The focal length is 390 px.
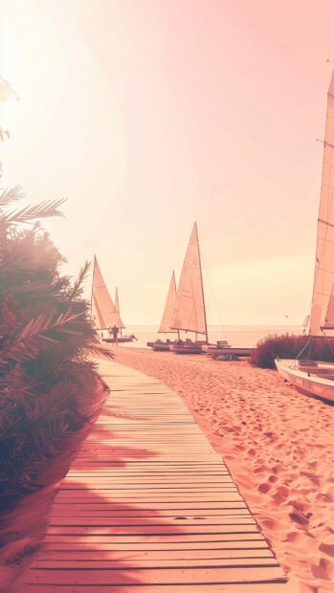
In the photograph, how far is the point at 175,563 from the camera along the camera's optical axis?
9.11 ft

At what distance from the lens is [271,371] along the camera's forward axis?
19938 mm

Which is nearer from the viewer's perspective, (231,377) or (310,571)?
(310,571)

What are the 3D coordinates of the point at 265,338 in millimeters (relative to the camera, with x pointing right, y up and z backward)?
(5908, -2495, -23375)

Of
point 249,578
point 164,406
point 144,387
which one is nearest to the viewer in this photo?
point 249,578

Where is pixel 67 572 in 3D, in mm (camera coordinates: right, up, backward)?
(-680, -1886, -2664)

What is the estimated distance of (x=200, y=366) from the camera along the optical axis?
22062mm

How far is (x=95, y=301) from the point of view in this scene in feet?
166

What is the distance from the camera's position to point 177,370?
775 inches

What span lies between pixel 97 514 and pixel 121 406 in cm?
546

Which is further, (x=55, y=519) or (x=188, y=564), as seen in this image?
(x=55, y=519)

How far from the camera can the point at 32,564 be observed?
2.74 m

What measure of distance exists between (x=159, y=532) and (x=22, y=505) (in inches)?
79.0

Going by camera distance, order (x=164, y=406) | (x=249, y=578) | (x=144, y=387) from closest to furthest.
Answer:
(x=249, y=578) < (x=164, y=406) < (x=144, y=387)

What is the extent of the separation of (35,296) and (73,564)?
12.2ft

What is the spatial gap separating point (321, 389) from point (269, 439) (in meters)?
4.47

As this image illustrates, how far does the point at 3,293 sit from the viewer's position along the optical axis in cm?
514

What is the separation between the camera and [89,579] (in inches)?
103

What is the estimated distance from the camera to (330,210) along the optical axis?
47.1ft

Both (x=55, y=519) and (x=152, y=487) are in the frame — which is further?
(x=152, y=487)

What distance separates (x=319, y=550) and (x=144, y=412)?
5071mm

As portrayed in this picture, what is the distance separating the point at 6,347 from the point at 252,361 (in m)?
21.4

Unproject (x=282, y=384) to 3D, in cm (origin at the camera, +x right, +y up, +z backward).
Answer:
(449, -343, -1513)
